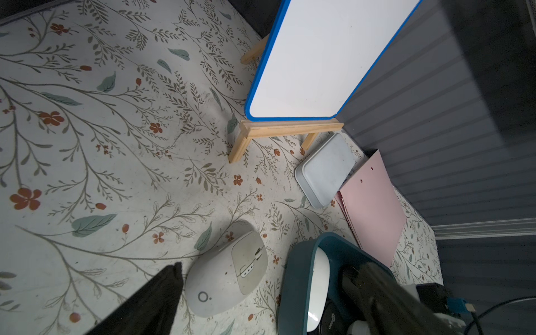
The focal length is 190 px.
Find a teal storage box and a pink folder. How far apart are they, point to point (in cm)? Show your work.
Teal storage box: at (343, 253), depth ≈ 33.8 cm
Pink folder: at (367, 199), depth ≈ 48.3 cm
Gap across the image ≈ 13.8 cm
Depth gap = 48.3 - 33.8 = 14.5 cm
Total distance = √(gap across the image² + depth gap²) = √(13.8² + 14.5²) = 20.0 cm
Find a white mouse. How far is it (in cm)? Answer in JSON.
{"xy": [226, 274], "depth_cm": 20.5}
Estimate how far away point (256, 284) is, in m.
0.232
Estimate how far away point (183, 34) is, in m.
0.315
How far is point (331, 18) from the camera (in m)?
0.187
